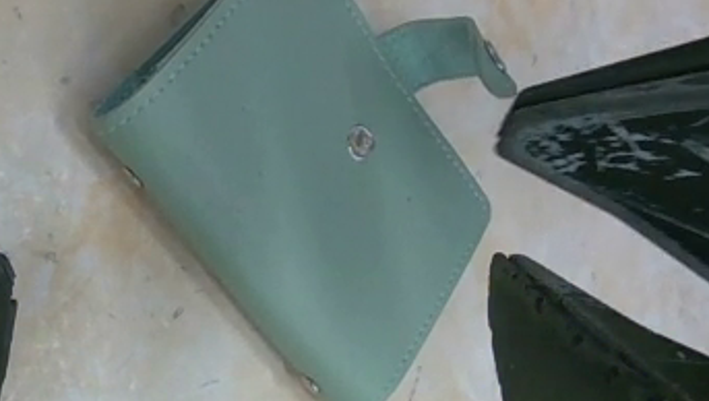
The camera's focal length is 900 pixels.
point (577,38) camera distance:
0.328 metres
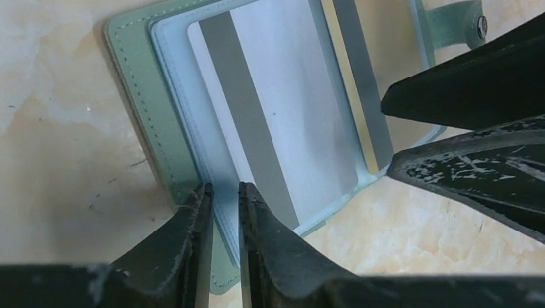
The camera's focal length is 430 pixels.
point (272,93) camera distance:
0.164 metres
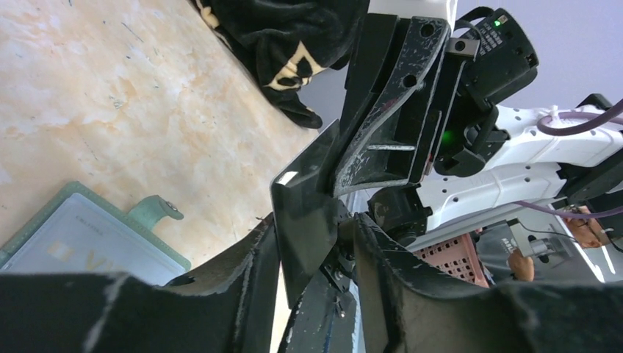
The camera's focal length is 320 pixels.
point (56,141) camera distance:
0.208 metres
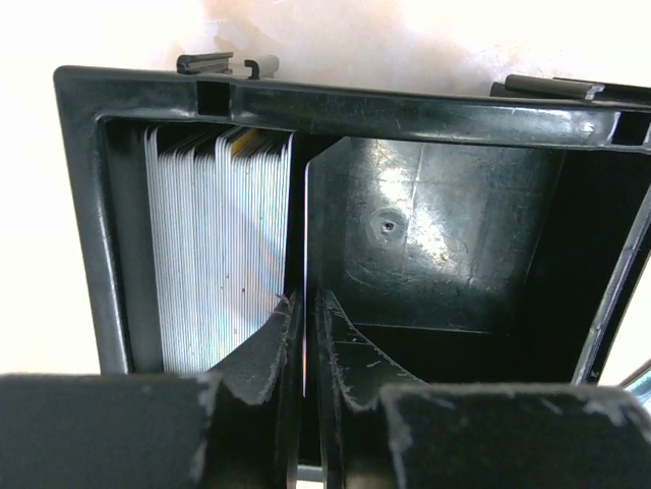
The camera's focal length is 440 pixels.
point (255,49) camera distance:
0.157 metres
